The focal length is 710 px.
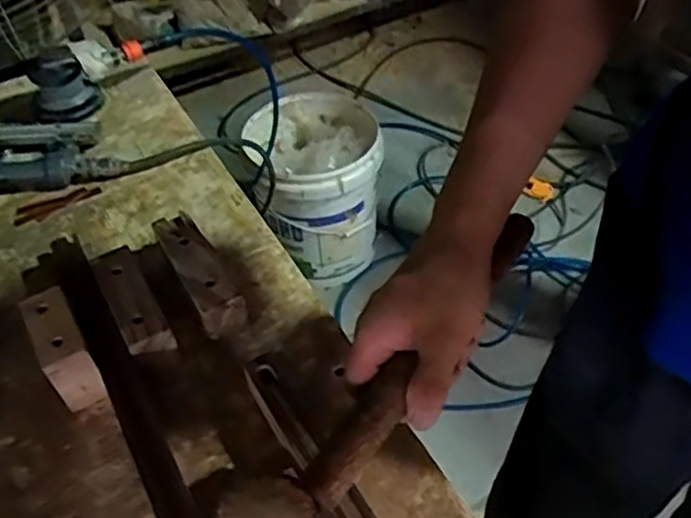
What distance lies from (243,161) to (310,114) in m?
0.258

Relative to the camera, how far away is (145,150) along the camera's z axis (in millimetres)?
917

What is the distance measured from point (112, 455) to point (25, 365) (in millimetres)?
161

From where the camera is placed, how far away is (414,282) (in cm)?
44.8

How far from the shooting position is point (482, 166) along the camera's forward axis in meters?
0.453

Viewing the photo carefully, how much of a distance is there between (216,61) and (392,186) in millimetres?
708

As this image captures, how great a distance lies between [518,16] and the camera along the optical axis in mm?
472

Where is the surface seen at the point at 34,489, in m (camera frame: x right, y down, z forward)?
(-0.274, 0.203, 0.624)

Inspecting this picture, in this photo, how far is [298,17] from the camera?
2140 millimetres

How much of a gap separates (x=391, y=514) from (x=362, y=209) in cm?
99.9

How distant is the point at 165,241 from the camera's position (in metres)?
0.729

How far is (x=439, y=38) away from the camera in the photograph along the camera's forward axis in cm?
234.0

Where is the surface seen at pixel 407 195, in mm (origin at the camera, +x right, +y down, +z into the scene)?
(167, -172, 1906)

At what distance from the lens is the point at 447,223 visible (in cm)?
45.6

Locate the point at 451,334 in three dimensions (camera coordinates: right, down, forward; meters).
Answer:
(0.067, 0.048, 0.448)

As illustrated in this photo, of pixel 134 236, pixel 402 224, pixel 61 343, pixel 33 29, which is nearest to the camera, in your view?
pixel 61 343

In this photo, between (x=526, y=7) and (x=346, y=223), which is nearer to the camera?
(x=526, y=7)

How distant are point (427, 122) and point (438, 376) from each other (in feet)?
5.715

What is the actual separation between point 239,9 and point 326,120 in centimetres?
71.2

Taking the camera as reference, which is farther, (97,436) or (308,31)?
(308,31)

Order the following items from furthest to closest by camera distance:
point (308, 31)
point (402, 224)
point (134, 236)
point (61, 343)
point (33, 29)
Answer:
point (308, 31)
point (402, 224)
point (33, 29)
point (134, 236)
point (61, 343)

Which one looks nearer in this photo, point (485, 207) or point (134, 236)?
point (485, 207)

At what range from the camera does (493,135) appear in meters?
0.451
